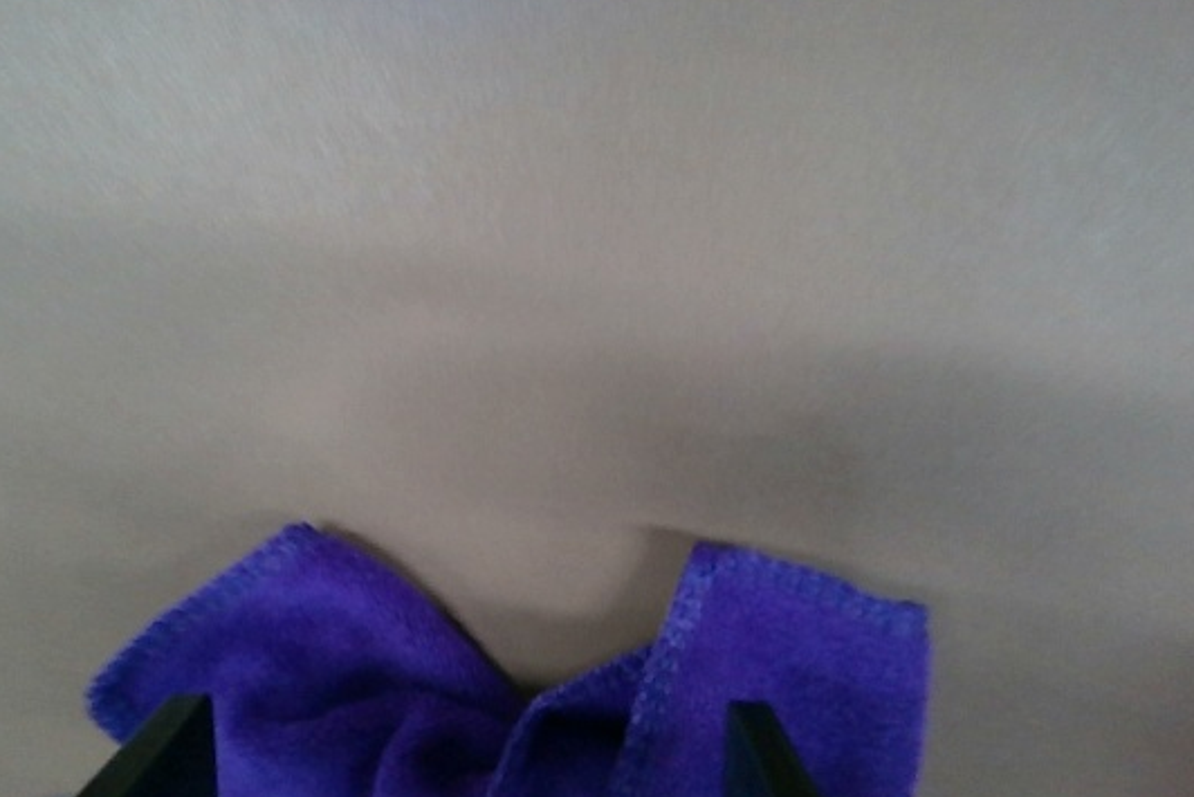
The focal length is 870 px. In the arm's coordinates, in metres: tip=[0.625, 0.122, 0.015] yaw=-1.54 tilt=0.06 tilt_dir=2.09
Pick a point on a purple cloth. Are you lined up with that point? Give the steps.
Purple cloth: at (485, 724)
Spot straight below the gripper: (482, 697)
Gap right in the image ≈ 0.001 m
Gap up in the image ≈ -0.004 m
Image right, in the arm's axes = (cos(yaw), sin(yaw)) = (cos(-1.54), sin(-1.54)) = (0.031, -1.000)
Image up, in the arm's axes = (-sin(yaw), cos(yaw)) = (1.000, 0.031)
Move = gap right × image right + gap up × image up = 0.001 × (0.031, -1.000) + (-0.004) × (1.000, 0.031) = (-0.004, -0.001) m
New position = tip + move = (0.625, 0.122) + (-0.004, -0.001) = (0.621, 0.121) m
Distance to move = √((-0.004)² + (-0.001)²) = 0.004 m
Lined up (within 0.02 m)? 0.004 < 0.02, so yes
